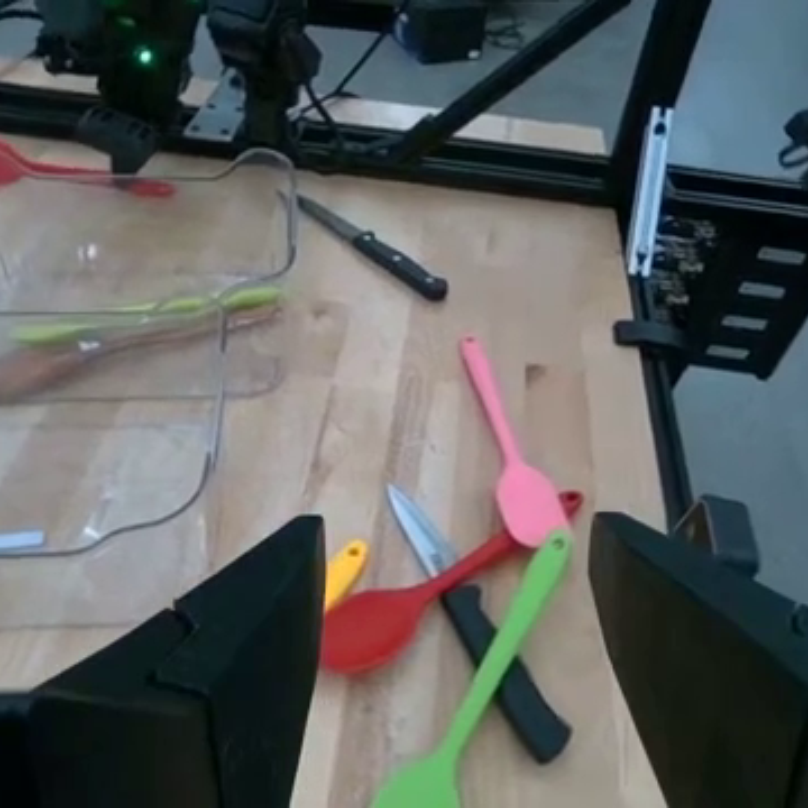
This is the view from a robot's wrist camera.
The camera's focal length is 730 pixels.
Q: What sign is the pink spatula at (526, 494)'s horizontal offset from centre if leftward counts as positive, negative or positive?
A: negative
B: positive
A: A
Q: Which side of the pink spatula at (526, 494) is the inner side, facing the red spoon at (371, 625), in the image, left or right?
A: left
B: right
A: A
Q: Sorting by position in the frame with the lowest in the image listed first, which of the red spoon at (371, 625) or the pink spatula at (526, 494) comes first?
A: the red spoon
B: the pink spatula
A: A
